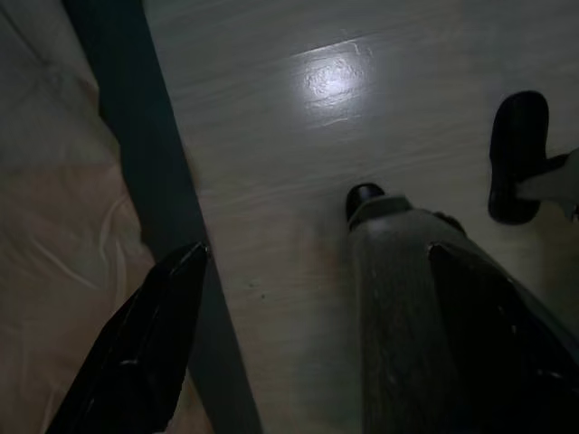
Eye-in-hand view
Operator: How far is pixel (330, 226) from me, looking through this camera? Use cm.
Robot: 59.9 cm
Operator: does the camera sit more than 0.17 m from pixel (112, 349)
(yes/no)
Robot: no
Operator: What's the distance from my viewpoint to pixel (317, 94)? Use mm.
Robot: 559 mm
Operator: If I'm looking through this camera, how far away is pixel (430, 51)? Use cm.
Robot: 53.7 cm
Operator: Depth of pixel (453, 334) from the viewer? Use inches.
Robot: 3.7 in
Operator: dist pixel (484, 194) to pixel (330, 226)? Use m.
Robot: 0.244 m
